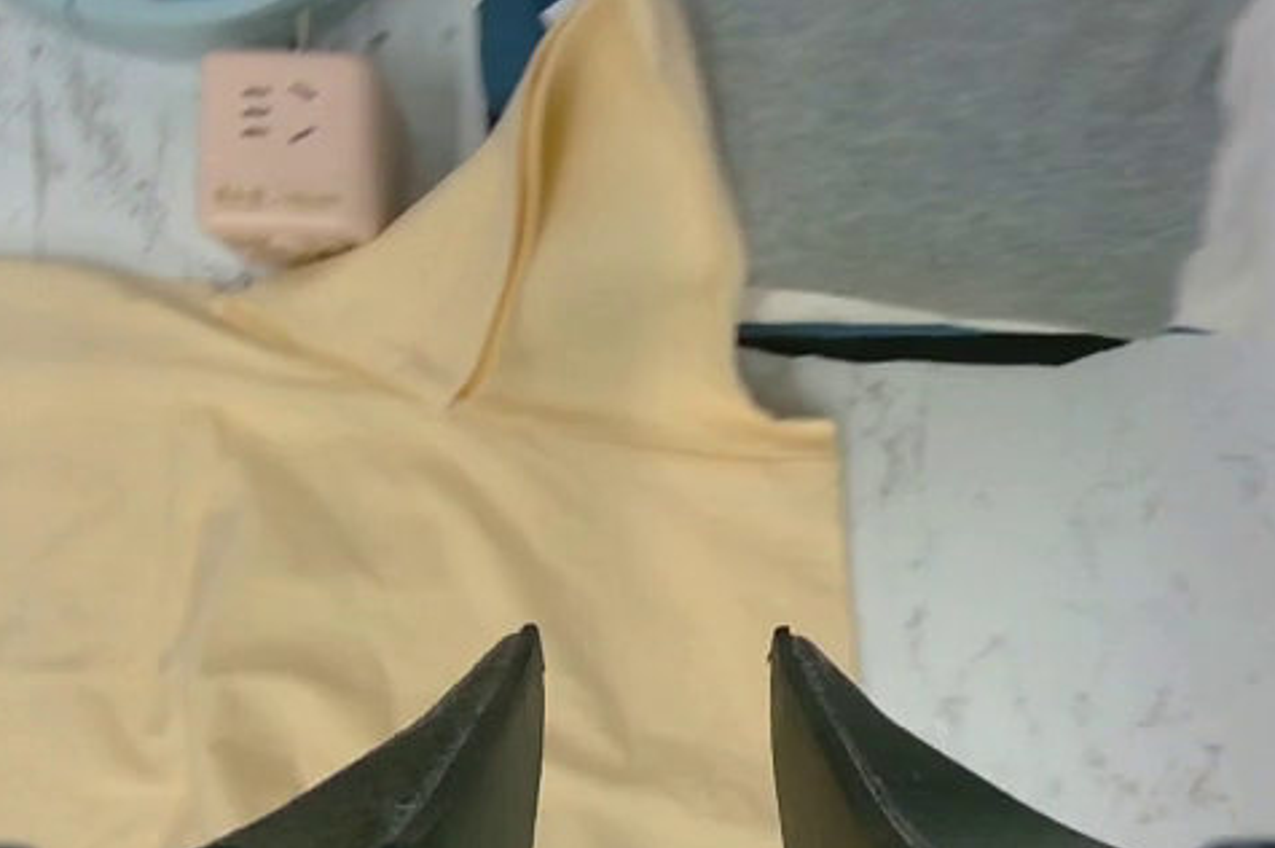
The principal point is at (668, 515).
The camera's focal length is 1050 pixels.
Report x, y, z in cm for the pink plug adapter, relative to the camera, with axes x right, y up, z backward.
-11.7, 10.3, -32.5
